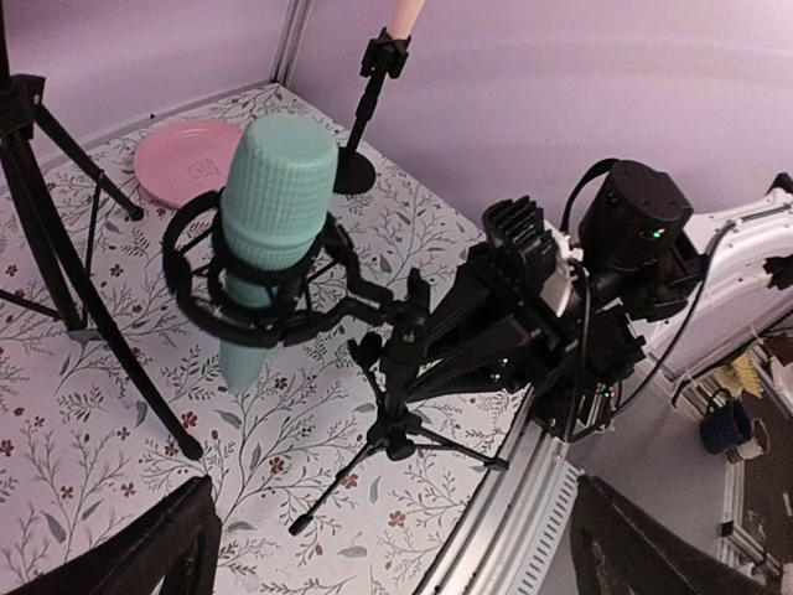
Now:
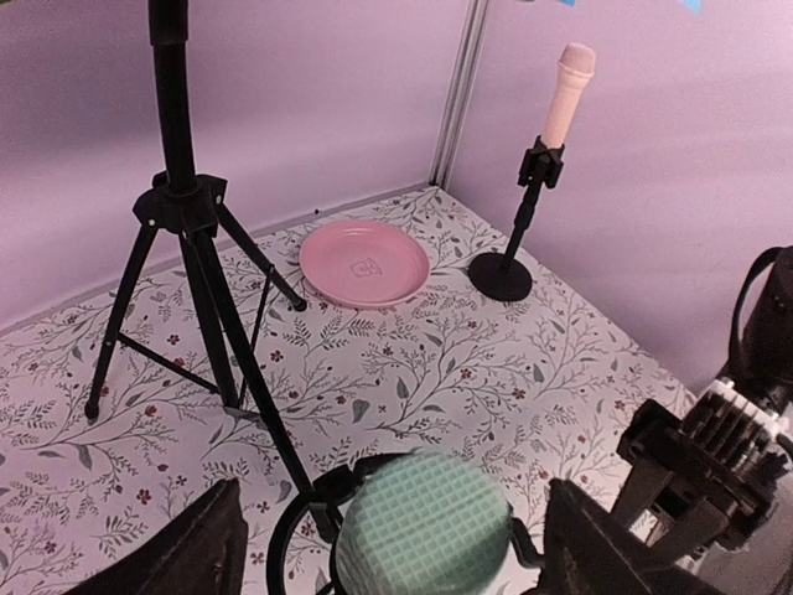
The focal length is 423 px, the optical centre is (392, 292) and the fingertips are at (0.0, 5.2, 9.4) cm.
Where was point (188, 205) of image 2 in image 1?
[3, 108]
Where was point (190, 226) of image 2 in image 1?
[4, 129]
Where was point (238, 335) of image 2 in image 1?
[70, 255]
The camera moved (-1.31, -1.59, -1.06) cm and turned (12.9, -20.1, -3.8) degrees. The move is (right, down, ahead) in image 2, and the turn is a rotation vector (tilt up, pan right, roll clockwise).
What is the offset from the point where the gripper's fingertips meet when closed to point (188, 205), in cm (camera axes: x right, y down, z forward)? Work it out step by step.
In image 1: (3, 108)
Lens distortion: too large to triangulate
Estimated depth ≈ 24.3 cm
Right of the camera ≈ -12.9 cm
Down from the camera ≈ -5.5 cm
From the fingertips = (right, down, depth) − fingertips = (-12.9, -5.5, 24.3) − (0.0, 5.2, 9.4) = (-12.9, -10.7, 14.9) cm
Between the fingers? no
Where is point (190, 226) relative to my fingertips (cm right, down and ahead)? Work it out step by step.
In image 1: (4, 129)
Lens distortion: too large to triangulate
Estimated depth ≈ 23.8 cm
Right of the camera ≈ -12.5 cm
Down from the camera ≈ -4.1 cm
From the fingertips = (right, down, depth) − fingertips = (-12.5, -4.1, 23.8) − (0.0, 5.2, 9.4) = (-12.5, -9.3, 14.4) cm
Between the fingers? no
